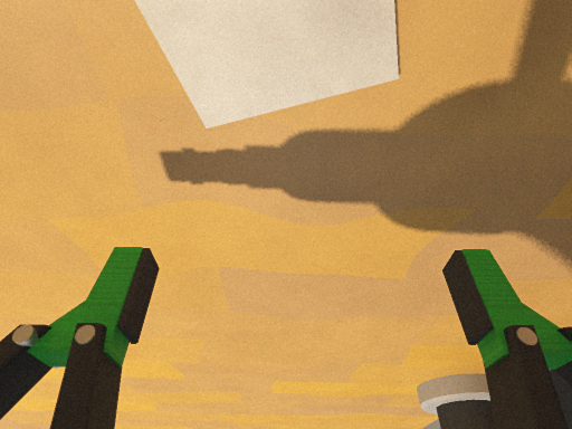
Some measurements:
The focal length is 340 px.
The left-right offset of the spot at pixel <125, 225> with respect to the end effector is 3.3 in to the left.
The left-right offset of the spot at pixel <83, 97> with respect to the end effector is 2.9 in to the left.
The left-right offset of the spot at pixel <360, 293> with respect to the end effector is 1.6 in to the right.
